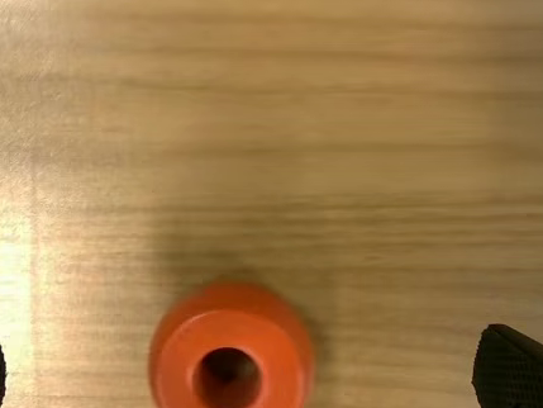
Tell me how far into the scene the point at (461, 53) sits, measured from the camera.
roughly 5.4 in
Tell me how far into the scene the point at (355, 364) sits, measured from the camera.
roughly 5.7 in
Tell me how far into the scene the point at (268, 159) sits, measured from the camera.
roughly 5.4 in
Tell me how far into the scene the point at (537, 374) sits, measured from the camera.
roughly 3.1 in
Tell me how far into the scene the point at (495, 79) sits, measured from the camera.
roughly 5.4 in
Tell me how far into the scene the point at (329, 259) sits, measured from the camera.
roughly 5.6 in
